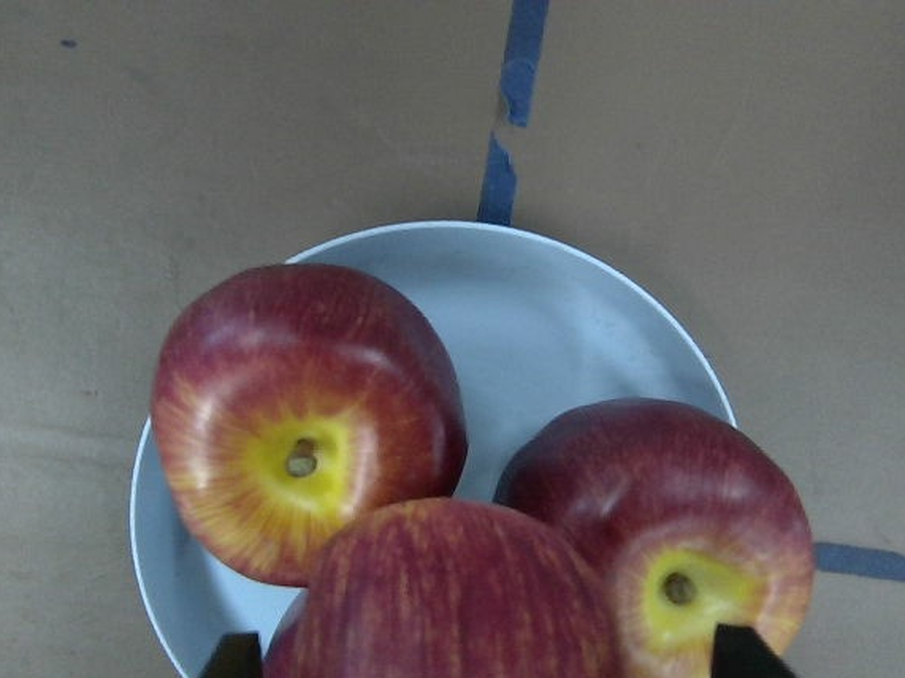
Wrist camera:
**The apple at pixel (306, 407) sideways from the fingers: how far? Reply in plain English.**
The TCP must translate sideways to align with the apple at pixel (306, 407), by 3.8 centimeters left.

**how far forward along the approach axis is the plate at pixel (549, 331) relative to the finger tips
Reply in plain English.**
The along-axis distance from the fingertips to the plate works out to 6.7 centimeters.

**Relative to the claw's center line in the wrist camera, how far up or down is the apple at pixel (306, 407)? Reply in plain English.**
The TCP, moving up or down in the tool frame to center on the apple at pixel (306, 407), needs to go 5.2 centimeters up.

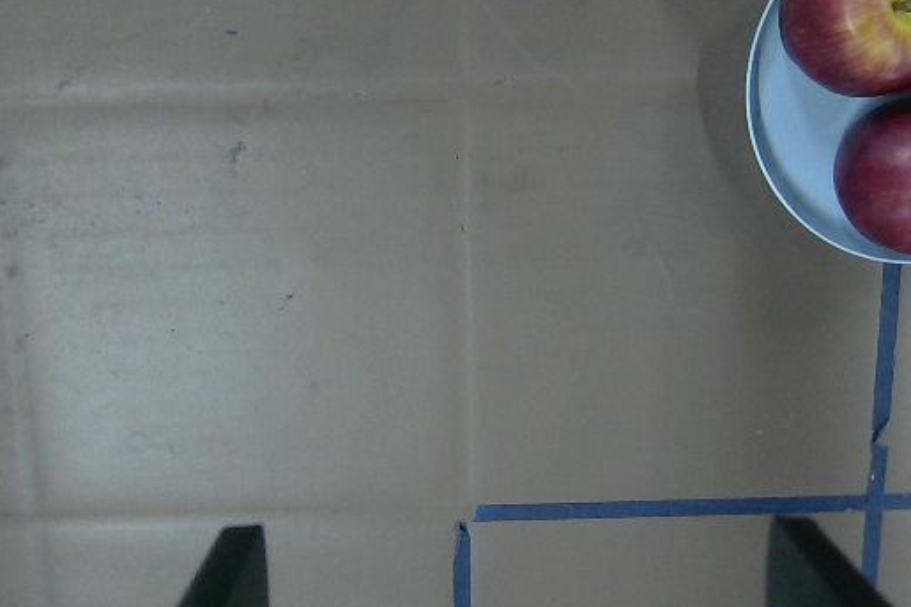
**The plate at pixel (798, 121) sideways from the fingers: how far? Reply in plain English.**
The TCP must translate sideways to align with the plate, by 16.5 centimeters right.

**how far forward along the approach axis is the plate relative to the finger tips
Reply in plain English.**
The along-axis distance from the fingertips to the plate works out to 27.7 centimeters.

**Relative to the claw's center line in the wrist camera, how far up or down is the plate? Reply in plain English.**
The TCP, moving up or down in the tool frame to center on the plate, needs to go 9.5 centimeters up.

